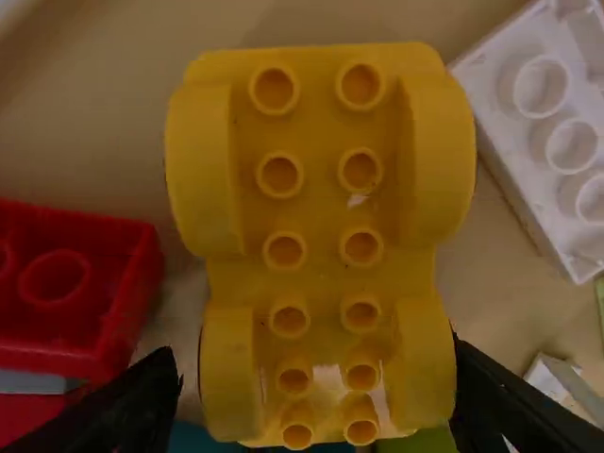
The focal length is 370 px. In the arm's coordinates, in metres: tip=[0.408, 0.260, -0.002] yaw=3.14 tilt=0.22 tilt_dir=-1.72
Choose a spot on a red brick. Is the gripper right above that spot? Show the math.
Red brick: pixel (66, 284)
Where the gripper would land: (312, 363)
Error right in the picture: about -0.055 m
Error up in the picture: about 0.025 m
Picture right, in the arm's axes = (cos(yaw), sin(yaw)) = (cos(3.14), sin(3.14)) = (-1.000, 0.002)
Picture up, in the arm's axes = (-sin(yaw), cos(yaw)) = (-0.002, -1.000)
Move = error right * picture right + error up * picture up = -0.055 * (-1.000, 0.002) + 0.025 * (-0.002, -1.000) = (0.055, -0.025) m
New position = tip + move = (0.408, 0.260) + (0.055, -0.025) = (0.463, 0.235) m
Distance to move = sqrt(0.055^2 + (-0.025)^2) = 0.060 m
Lined up (within 0.02 m)? 0.060 >= 0.02, so no
